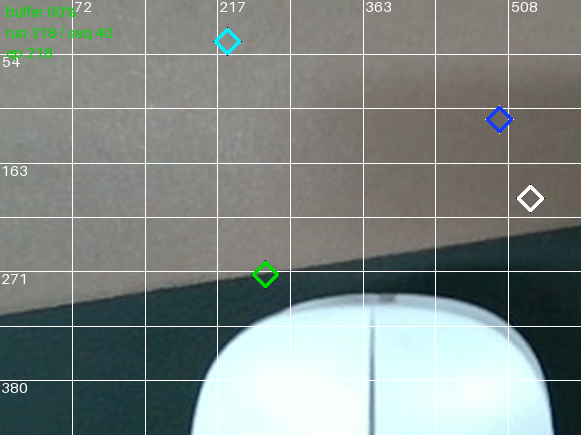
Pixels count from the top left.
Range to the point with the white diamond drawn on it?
From the lens, the point with the white diamond drawn on it is about 6.7 inches away.

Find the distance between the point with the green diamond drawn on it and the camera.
The estimated depth of the point with the green diamond drawn on it from the camera is 7.2 inches.

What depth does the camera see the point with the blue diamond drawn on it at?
The estimated depth of the point with the blue diamond drawn on it from the camera is 6.7 inches.

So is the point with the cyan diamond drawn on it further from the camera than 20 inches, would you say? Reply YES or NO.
NO

